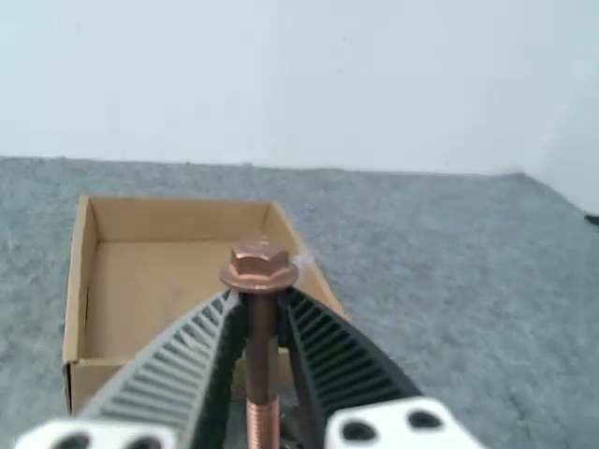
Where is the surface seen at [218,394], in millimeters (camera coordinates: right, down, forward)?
(-17, 36, 91)

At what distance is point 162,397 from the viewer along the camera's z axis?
0.260 ft

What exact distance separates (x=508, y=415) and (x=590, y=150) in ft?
1.965

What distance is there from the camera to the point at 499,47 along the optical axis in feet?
2.017

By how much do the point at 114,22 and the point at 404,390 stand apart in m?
0.499

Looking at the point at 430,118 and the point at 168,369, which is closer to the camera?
the point at 168,369

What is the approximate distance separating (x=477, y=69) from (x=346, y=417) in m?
0.665

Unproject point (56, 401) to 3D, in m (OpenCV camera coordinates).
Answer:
(-0.132, 0.095, 0.231)

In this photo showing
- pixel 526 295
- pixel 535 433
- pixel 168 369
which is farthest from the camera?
pixel 526 295

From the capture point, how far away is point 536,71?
65.9cm

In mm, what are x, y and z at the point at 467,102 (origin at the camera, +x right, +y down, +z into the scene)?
(261, -193, 650)

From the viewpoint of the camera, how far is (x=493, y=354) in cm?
34.3

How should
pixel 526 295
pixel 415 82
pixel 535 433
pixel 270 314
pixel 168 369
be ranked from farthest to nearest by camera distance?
pixel 415 82 > pixel 526 295 > pixel 535 433 > pixel 270 314 > pixel 168 369

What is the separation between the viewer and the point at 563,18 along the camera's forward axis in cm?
62.1

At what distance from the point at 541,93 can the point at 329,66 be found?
0.376 m

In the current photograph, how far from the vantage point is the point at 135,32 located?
46.6 centimetres

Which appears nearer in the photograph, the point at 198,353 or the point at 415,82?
the point at 198,353

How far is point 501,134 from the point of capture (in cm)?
70.8

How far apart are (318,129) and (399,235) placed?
211 mm

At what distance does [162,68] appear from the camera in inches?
19.47

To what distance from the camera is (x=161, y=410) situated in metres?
0.076

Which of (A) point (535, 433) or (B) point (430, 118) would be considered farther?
(B) point (430, 118)

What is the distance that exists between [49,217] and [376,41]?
17.18 inches
